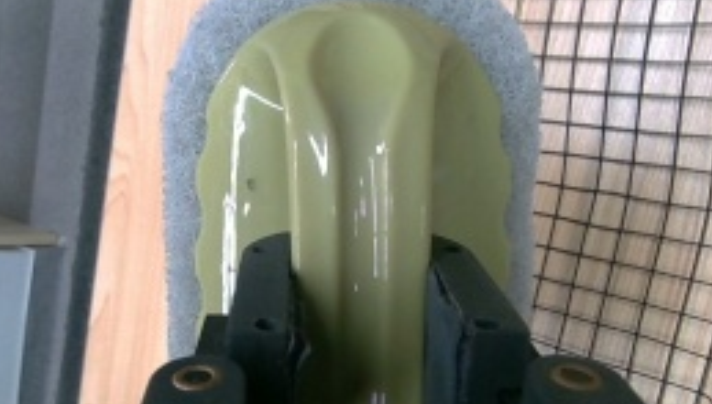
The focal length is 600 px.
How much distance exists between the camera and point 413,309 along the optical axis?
91 millimetres

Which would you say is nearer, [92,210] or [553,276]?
[553,276]

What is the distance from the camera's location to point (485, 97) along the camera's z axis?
0.379 feet

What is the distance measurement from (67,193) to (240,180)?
1465 mm

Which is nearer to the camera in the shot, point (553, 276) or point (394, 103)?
point (394, 103)

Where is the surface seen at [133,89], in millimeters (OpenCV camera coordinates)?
(-149, -75, 392)

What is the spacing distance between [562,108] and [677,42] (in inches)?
1.75

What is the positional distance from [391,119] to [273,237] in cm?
2.8

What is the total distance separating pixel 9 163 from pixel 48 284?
40.9cm

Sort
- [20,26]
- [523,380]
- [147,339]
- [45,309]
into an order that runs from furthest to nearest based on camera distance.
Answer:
1. [20,26]
2. [45,309]
3. [147,339]
4. [523,380]

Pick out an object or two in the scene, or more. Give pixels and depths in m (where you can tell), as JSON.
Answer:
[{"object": "scrubber", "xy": [356, 169], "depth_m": 0.092}, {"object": "wire basket", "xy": [672, 127]}]

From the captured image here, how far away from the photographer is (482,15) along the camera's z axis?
0.122 meters

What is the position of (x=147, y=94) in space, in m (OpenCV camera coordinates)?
(-0.137, -0.070, 0.385)

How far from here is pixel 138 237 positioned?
1.261ft

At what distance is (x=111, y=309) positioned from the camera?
396mm

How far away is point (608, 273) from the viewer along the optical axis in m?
0.246

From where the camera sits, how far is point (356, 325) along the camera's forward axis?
3.56 inches

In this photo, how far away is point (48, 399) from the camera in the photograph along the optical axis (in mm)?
1348
